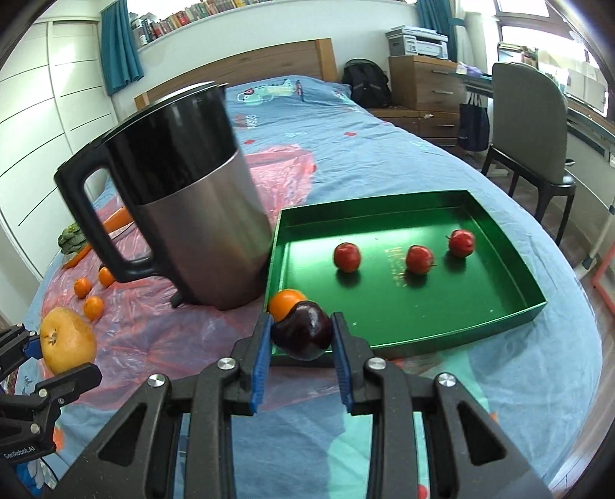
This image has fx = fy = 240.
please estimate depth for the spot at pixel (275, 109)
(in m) 1.057 meters.
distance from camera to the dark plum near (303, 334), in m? 0.103 meters.
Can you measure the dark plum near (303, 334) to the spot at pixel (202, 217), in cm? 14.7 centimeters.
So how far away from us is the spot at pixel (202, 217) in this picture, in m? 0.196 meters.
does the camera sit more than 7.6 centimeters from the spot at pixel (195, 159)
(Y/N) Y.
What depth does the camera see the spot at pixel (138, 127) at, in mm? 128 millimeters.
